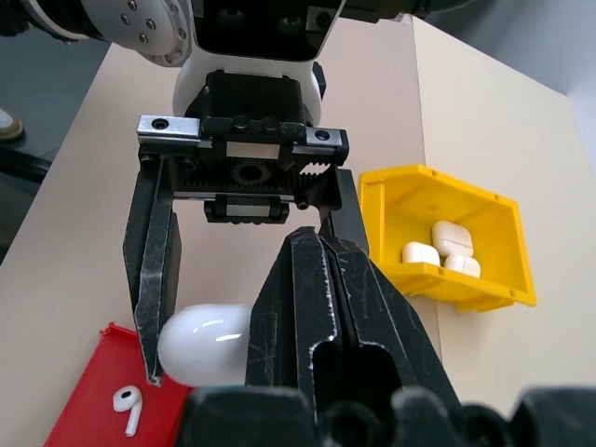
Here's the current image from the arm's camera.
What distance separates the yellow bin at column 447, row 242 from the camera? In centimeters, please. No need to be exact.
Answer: 40 cm
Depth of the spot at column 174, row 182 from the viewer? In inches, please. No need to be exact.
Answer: 5 in
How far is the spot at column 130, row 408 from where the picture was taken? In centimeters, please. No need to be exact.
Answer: 25 cm
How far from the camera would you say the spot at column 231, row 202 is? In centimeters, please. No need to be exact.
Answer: 15 cm
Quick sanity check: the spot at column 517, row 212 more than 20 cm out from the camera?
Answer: yes
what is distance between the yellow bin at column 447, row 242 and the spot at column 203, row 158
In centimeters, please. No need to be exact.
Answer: 33 cm
